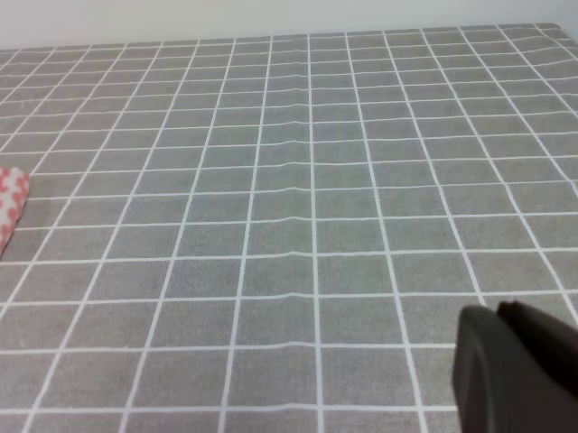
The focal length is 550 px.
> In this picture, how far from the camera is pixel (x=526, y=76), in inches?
Its depth is about 22.6 inches.
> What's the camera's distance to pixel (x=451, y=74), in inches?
About 23.2 inches.
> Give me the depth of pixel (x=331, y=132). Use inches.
That's 19.6 inches.
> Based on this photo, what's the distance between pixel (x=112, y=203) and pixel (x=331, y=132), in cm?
20.3 centimetres
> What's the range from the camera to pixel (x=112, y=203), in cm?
Roughly 42.3 centimetres from the viewpoint.
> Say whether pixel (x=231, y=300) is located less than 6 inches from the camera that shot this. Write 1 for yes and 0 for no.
0
